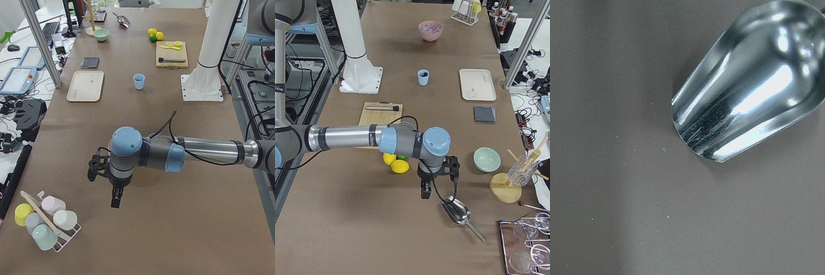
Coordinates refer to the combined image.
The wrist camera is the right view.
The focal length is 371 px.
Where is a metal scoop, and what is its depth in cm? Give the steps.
Position in the image: (762, 79)
Edges: (732, 23), (816, 108)
Size in the image = √((816 − 732)² + (108 − 23)²) = 120 px
Actual size ≈ 9.8 cm
Distance = focal length × actual size ÷ size in the image = 371 × 9.8 ÷ 120 = 30.3 cm
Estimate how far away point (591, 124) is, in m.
0.339
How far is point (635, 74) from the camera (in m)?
0.335
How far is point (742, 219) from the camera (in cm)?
34.8
